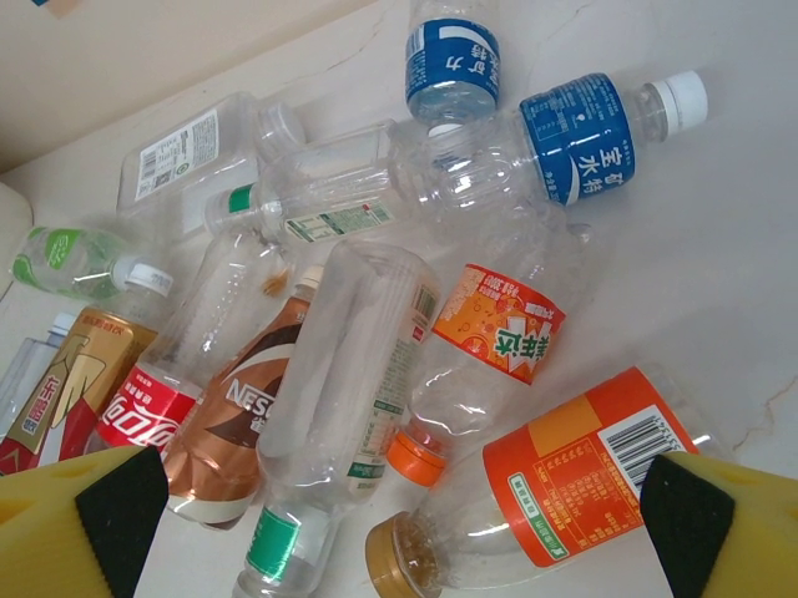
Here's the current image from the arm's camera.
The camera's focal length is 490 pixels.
1. Check the length of the orange-capped bottle.
approximately 156 millimeters
2. width of the orange-capped bottle?
approximately 56 millimeters
3. Need depth of the gold cap from the camera.
approximately 218 millimeters
4. Tell me the distance from the viewpoint to the orange-capped bottle.
approximately 231 millimeters
